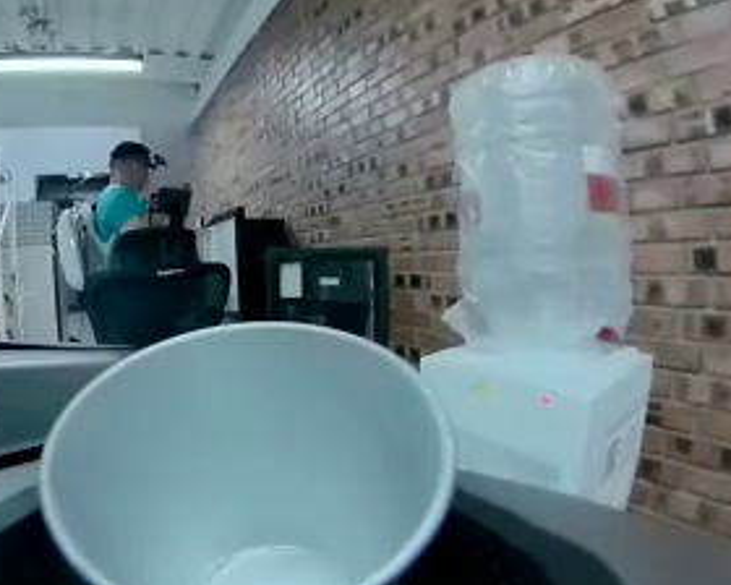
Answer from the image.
- distance from camera to the spot at pixel (531, 152)? Round it.
- It's roughly 2 ft from the lens.
- Would the dispenser at (533, 416) be farther from the viewpoint than the spot at pixel (126, 61)?
- No
- Camera-to-spot at pixel (178, 84) range? Round it.
- About 10 ft.
- Let me know the depth of the spot at pixel (314, 171). Round it.
- Maybe 5 ft.
- How far into the scene is the spot at pixel (37, 291), counting from the camera? Round it.
- It's about 9 ft away.
